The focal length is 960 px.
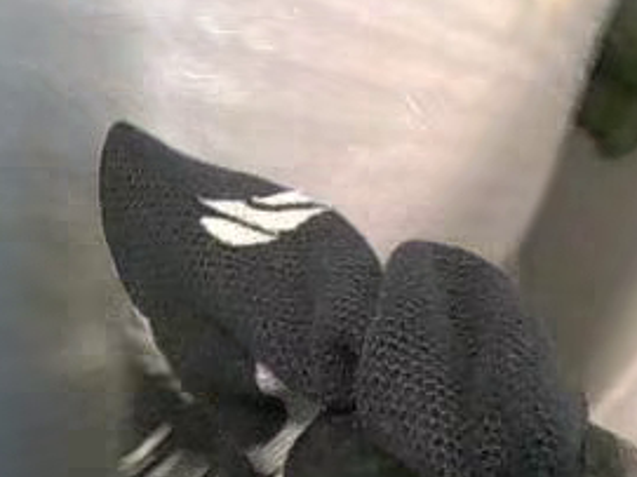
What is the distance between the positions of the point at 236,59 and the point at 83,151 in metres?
0.028

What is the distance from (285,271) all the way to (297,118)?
0.206 ft

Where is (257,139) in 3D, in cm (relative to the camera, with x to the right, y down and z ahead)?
(-0.9, -1.5, 15.1)

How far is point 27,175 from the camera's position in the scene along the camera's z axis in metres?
0.116

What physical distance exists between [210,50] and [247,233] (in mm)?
40

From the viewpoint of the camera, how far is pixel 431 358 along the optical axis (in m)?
0.077

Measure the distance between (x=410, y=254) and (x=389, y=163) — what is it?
4.09 inches

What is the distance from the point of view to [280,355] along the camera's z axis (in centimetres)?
9.3

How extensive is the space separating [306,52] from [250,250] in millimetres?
59

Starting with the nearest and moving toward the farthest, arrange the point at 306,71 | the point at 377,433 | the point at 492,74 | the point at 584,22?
the point at 377,433 < the point at 306,71 < the point at 492,74 < the point at 584,22

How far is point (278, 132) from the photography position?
154mm

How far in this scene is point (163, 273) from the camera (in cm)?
10.8

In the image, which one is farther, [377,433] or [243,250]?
[243,250]

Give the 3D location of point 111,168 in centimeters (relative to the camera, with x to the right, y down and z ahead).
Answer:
(-2.4, -0.8, 11.3)

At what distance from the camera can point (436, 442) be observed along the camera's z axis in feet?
0.237

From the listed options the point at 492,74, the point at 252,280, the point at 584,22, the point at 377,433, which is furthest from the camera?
the point at 584,22

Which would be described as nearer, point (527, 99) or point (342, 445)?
point (342, 445)

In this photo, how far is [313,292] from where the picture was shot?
0.311 ft

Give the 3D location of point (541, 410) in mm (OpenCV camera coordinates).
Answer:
(17, 13, 72)

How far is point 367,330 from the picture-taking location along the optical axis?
0.085 meters

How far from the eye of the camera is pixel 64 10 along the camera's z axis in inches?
4.41

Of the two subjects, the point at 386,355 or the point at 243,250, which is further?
the point at 243,250

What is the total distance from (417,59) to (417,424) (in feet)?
0.392
